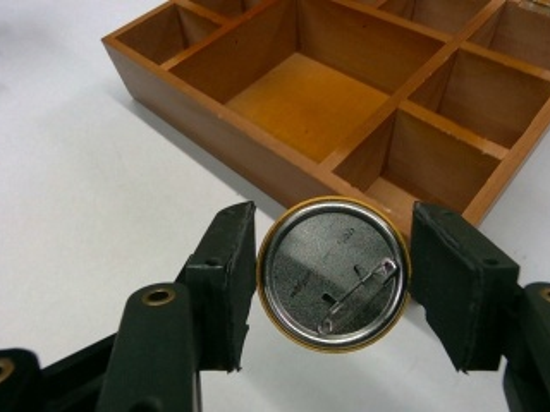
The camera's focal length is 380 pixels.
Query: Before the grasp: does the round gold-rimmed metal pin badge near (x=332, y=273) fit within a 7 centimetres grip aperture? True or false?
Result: True.
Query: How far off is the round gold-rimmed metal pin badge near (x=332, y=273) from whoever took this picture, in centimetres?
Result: 9.1 centimetres.
